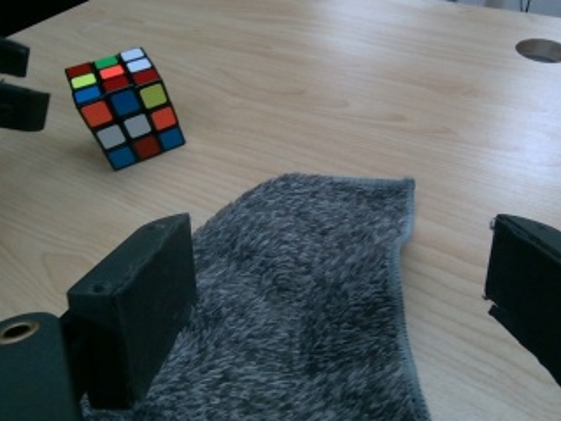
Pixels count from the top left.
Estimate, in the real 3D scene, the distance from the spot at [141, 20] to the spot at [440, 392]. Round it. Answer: Best guess: 0.50 meters.
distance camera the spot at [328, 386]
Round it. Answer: The depth is 0.16 meters.
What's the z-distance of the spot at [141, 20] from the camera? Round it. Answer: That's 0.47 meters.
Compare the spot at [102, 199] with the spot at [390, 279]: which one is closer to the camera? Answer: The spot at [390, 279] is closest.
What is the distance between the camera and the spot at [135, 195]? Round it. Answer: I'd say 0.27 meters.
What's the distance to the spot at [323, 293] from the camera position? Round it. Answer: Estimated at 0.19 meters.
